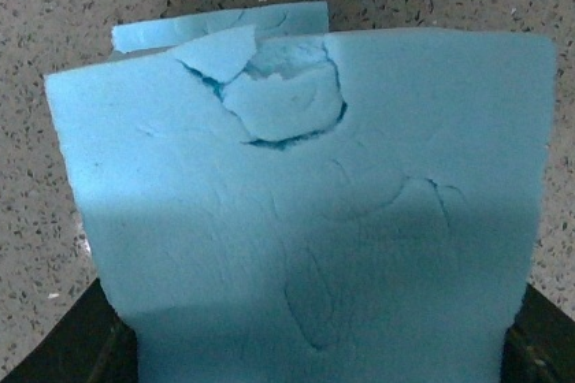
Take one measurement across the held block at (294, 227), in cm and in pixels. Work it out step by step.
Real span ~ 5.7 cm
Opposite edges: (84, 227), (537, 227)
Span in the image = 537 - 84 = 453 px
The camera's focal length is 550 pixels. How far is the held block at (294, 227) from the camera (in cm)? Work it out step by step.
Distance from the camera = focal length * real span / span in the image = 550 * 5.7 / 453 = 6.9 cm
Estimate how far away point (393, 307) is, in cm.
6.8
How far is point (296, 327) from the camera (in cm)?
6.9
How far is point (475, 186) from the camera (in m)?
0.066
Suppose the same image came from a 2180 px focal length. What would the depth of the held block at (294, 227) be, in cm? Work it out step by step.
Distance from the camera = focal length * real span / span in the image = 2180 * 5.7 / 453 = 27.4 cm
